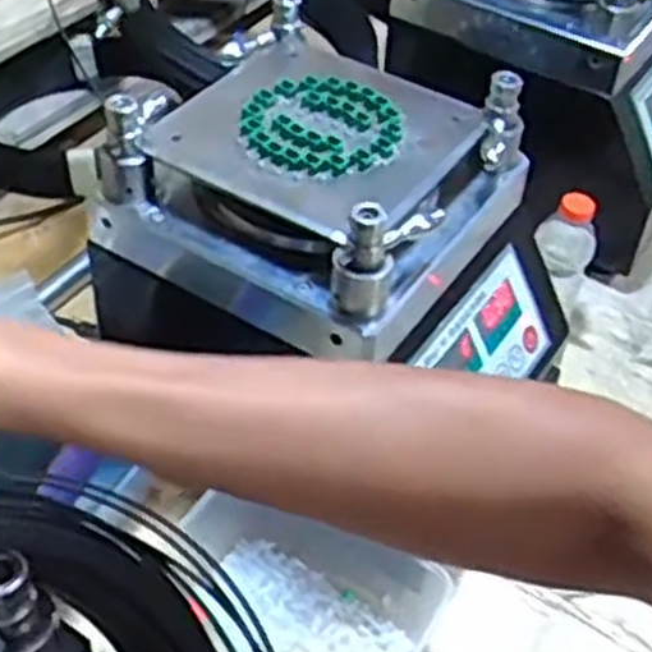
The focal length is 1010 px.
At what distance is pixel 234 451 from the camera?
0.361 meters

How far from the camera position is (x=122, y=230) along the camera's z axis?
0.650 metres

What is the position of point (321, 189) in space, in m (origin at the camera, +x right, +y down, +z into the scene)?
(-0.003, -0.082, 0.601)

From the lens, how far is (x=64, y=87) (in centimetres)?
115.1

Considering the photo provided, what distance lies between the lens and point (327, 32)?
48.50 inches

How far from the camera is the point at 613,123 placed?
86.0cm

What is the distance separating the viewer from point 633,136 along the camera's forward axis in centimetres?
86.2

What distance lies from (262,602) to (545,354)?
0.871ft

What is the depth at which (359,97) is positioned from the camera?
2.156ft

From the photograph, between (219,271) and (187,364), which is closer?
(187,364)

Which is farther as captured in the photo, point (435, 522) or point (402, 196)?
point (402, 196)

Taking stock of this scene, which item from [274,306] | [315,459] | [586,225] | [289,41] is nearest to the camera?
[315,459]

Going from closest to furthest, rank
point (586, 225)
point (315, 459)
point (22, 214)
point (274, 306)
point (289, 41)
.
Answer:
point (315, 459)
point (274, 306)
point (289, 41)
point (586, 225)
point (22, 214)

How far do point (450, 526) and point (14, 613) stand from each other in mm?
169

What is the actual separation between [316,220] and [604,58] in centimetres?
37.7

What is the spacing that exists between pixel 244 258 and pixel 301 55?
18.4 cm

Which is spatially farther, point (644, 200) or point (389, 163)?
point (644, 200)

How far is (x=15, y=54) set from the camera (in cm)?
104.4

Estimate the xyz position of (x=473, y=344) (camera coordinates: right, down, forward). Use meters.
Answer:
(0.100, 0.012, 0.681)

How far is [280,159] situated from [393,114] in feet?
0.284

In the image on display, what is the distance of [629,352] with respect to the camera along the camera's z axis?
0.909 metres

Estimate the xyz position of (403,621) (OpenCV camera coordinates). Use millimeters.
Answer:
(53, 201, 699)
